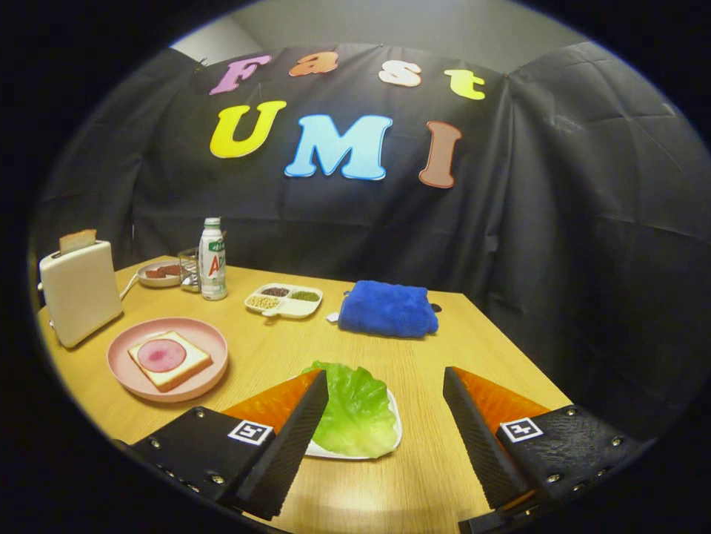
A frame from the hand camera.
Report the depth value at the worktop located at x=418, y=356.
37.3 cm
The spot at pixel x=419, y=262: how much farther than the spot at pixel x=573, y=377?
47.2 cm
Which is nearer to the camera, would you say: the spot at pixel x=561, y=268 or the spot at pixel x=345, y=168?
the spot at pixel x=561, y=268
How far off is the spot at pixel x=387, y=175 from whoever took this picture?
79.3 cm
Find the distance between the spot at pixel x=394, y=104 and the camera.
73.6 cm
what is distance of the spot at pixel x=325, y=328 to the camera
45.5 cm
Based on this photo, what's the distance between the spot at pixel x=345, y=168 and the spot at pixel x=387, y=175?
15.0 cm
